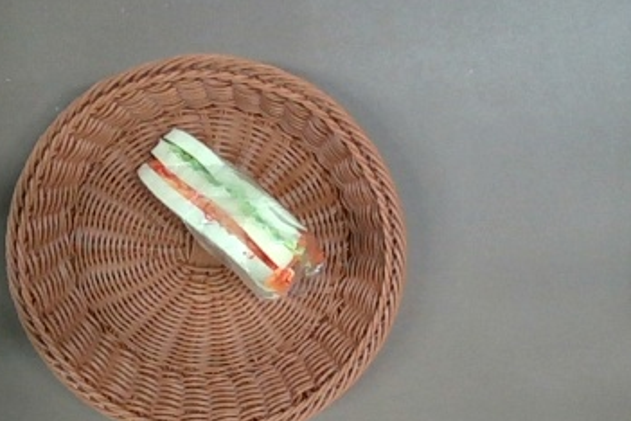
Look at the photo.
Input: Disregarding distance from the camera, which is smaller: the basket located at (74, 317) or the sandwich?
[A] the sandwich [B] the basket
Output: A
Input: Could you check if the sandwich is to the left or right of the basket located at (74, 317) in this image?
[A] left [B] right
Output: B
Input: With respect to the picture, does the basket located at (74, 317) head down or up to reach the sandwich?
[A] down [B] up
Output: B
